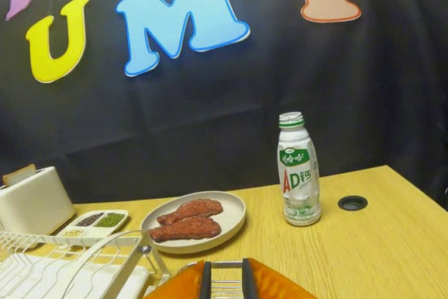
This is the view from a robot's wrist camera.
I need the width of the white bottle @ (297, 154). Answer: approximately 5.9 cm
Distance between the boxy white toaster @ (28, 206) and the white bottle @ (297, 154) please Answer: approximately 57.7 cm
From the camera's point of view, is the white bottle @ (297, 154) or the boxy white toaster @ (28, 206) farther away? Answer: the boxy white toaster
